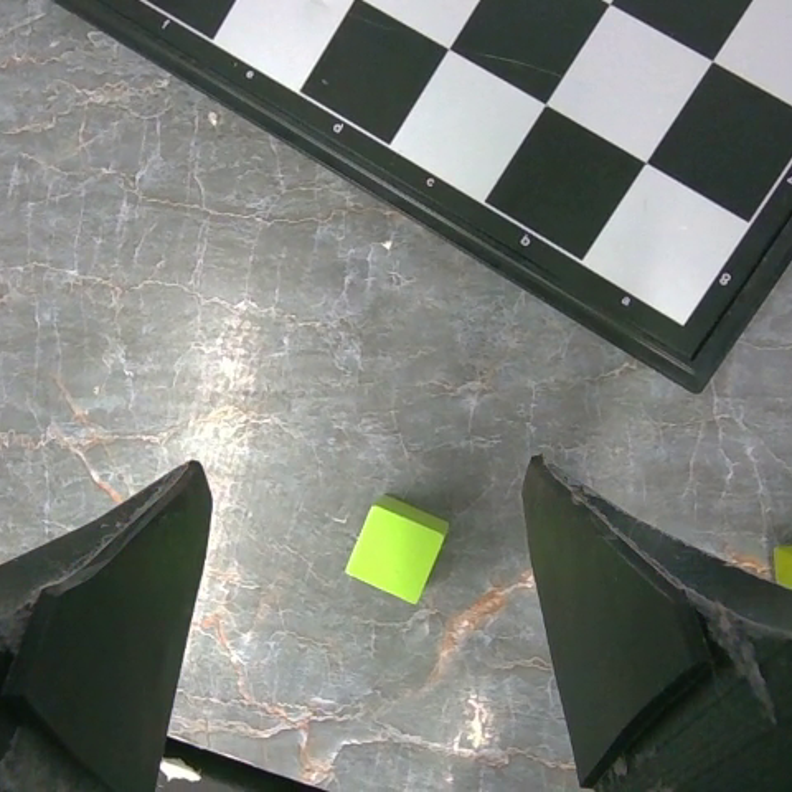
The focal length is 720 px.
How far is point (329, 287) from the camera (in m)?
0.252
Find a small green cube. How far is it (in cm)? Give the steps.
Location: (403, 532)
Edges: (379, 587), (414, 509)
Span in pixels = √((414 − 379)² + (587 − 509)²) = 85 px
Physical span ≈ 2.7 cm
Distance from the camera = focal length × physical span ÷ span in pixels = 720 × 2.7 ÷ 85 = 22.9 cm
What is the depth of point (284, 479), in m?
0.254
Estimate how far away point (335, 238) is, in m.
0.251
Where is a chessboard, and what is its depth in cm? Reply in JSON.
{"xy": [621, 141], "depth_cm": 21.6}
